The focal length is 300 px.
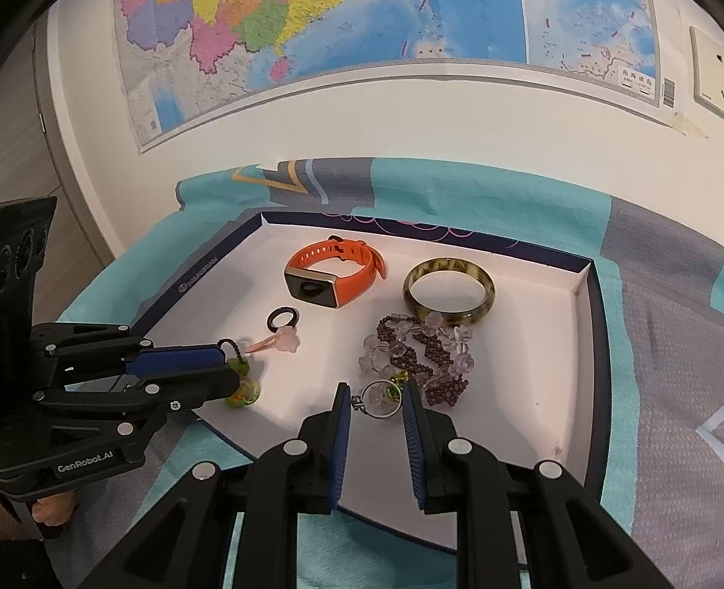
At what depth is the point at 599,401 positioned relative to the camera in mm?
101

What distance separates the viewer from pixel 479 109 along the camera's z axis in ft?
0.770

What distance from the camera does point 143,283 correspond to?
0.300 meters

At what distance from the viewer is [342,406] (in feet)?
0.329

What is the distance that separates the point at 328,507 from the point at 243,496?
23 mm

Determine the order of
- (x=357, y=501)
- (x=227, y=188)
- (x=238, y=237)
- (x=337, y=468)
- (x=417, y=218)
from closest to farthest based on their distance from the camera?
(x=337, y=468) < (x=357, y=501) < (x=238, y=237) < (x=417, y=218) < (x=227, y=188)

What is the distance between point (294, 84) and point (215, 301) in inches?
10.84

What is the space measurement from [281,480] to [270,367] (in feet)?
0.394

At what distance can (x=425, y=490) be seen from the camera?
0.210ft

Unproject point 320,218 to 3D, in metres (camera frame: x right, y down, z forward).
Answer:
(-0.037, -0.068, 0.260)

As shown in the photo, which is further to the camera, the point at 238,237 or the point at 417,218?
the point at 417,218

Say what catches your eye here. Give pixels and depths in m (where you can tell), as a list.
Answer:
- mottled bangle (448, 292)
- map (373, 29)
- pink flower charm (285, 340): 0.183 m
- shallow white tray (543, 361): 0.148 m
- orange smartwatch (331, 273)
- dark cord (237, 350)

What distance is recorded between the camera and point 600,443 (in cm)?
8.4

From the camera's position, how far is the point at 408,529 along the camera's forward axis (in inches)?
3.87

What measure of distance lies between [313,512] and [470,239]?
0.638 feet

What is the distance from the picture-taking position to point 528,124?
0.219 meters

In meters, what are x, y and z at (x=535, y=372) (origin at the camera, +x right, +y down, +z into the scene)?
(0.097, 0.042, 0.144)

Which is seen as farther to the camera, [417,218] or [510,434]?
[417,218]
